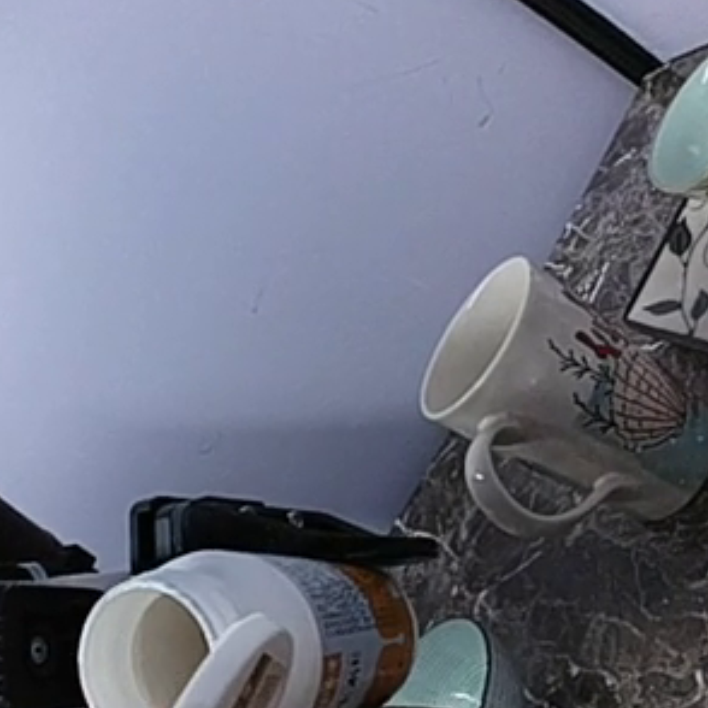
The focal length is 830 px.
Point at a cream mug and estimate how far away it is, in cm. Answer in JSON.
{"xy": [531, 376], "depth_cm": 36.2}
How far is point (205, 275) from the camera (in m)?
0.761
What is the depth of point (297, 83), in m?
0.763
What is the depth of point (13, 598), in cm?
19.0
